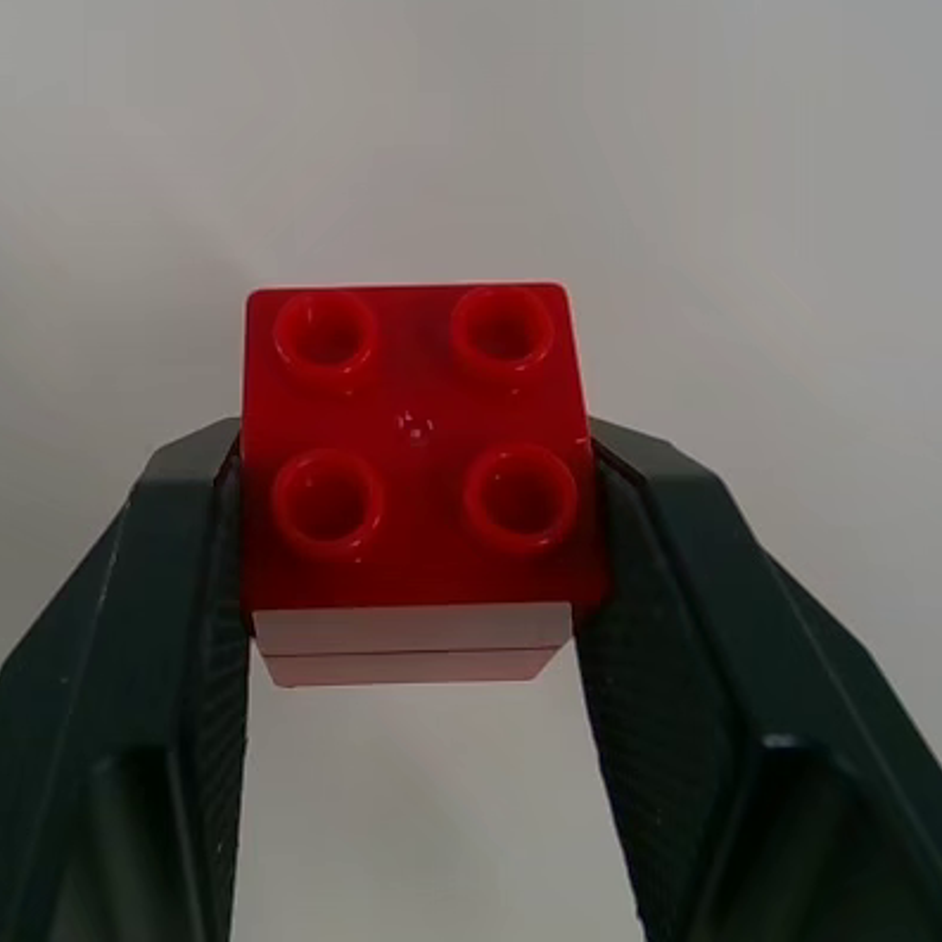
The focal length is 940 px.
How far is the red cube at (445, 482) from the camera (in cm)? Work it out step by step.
Real size ≈ 3.1 cm
Edge pixels: (242, 487), (594, 479)
Apparent size = √((594 - 242)² + (487 - 479)²) = 352 px
Distance = focal length · real size / apparent size = 940 · 3.1 / 352 = 8.3 cm
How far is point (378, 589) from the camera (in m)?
0.078
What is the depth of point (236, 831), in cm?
7.5
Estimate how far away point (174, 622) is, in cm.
6.3
